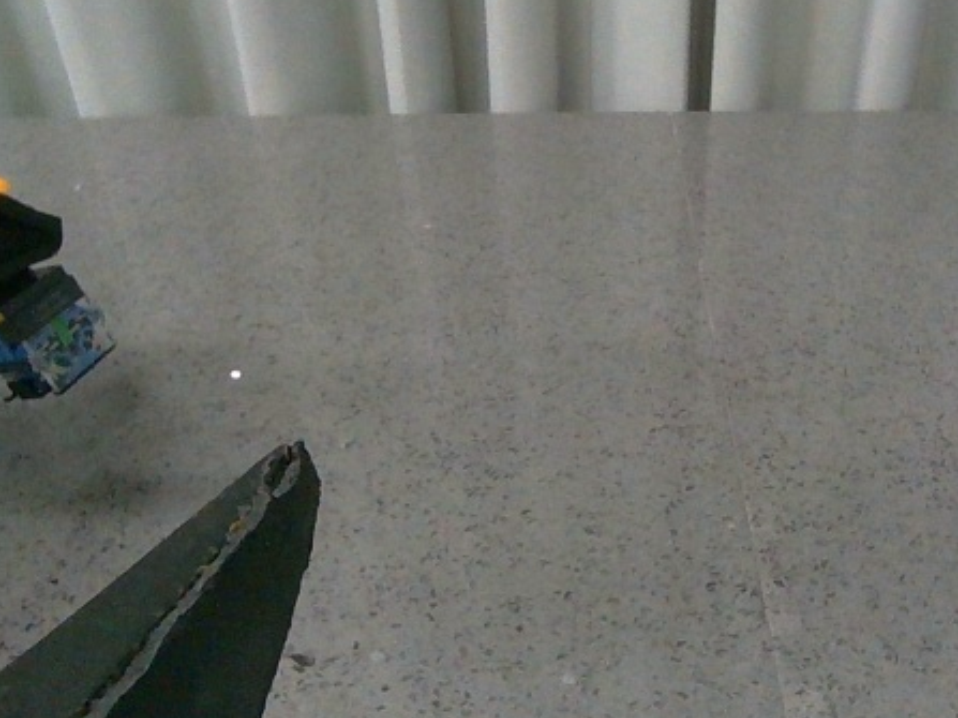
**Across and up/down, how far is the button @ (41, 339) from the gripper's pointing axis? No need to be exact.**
19 cm to the left and 10 cm down.

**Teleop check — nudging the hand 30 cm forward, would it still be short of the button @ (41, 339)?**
No.

